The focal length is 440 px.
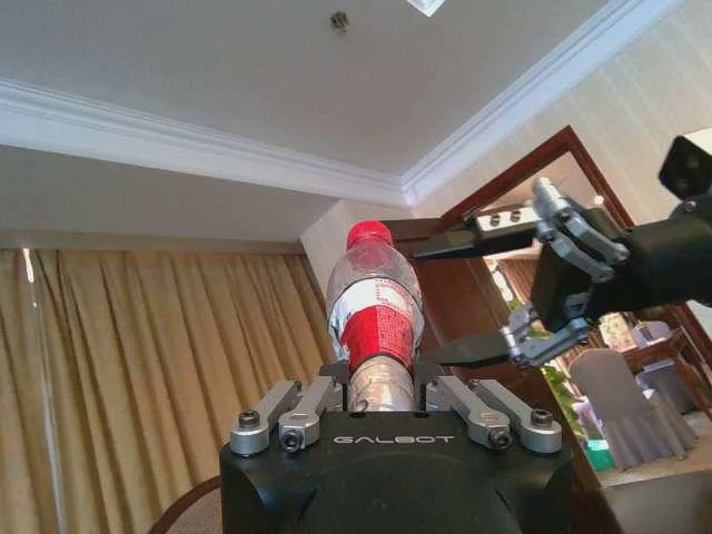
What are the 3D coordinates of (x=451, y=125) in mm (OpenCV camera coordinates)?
(586, -925, 2745)

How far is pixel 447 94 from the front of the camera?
2421 mm

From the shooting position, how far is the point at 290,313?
118.34 inches

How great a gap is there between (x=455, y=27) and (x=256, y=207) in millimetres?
1294

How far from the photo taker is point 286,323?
2945 mm

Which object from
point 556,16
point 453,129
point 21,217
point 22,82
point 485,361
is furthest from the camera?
point 453,129

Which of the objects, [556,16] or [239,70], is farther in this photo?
[556,16]

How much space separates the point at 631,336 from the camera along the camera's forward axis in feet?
7.824

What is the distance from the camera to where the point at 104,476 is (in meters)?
1.814

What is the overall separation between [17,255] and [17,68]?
0.939 metres

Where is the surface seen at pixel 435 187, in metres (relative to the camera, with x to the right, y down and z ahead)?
(0.535, -0.584, 3.015)

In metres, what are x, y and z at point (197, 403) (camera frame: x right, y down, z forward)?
(-0.831, 0.680, 2.261)

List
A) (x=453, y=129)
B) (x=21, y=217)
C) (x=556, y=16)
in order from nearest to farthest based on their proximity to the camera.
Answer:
(x=21, y=217) < (x=556, y=16) < (x=453, y=129)

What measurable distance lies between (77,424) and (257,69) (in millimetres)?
1667

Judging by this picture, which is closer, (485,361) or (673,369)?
(485,361)

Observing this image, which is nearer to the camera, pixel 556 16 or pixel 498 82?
pixel 556 16

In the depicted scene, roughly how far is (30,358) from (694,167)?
227.5cm

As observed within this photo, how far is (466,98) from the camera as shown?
2.530 m

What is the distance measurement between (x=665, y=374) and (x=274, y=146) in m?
2.367

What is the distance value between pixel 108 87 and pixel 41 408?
4.291ft

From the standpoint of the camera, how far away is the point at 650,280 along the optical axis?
22.7 cm

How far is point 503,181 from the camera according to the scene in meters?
2.653

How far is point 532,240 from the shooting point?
8.30 inches
